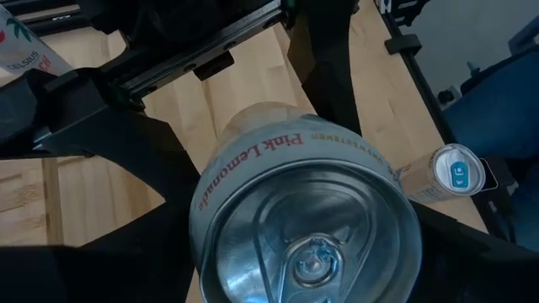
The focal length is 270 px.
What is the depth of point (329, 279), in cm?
8.1
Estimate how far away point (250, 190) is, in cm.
7.4
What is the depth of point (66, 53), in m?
0.452
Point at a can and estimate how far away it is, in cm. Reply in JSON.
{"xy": [444, 176], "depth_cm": 26.7}
